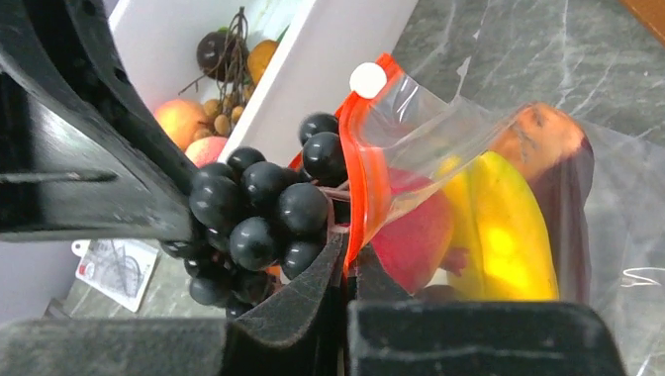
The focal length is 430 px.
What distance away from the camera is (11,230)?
0.171 meters

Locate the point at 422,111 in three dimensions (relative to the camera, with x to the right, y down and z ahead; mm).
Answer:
(42, -36, 198)

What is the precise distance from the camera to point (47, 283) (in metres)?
0.664

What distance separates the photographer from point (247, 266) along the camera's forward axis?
0.151m

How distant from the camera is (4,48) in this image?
15.5 centimetres

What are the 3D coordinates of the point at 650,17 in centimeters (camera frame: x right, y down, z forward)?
(23.5, -12.6, 29.8)

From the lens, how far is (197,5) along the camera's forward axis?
1.833 ft

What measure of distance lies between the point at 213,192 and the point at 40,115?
74mm

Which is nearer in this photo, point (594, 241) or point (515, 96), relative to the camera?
point (594, 241)

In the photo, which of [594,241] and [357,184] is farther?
[594,241]

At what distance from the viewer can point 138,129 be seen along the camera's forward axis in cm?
18.1

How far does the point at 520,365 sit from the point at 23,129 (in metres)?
0.197

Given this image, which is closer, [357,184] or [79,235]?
[357,184]

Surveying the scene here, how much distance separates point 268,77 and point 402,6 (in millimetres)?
187

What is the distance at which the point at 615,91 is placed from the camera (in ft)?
1.037

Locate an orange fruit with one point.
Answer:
(544, 137)

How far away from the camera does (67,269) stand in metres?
0.679

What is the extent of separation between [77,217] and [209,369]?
17.0 centimetres
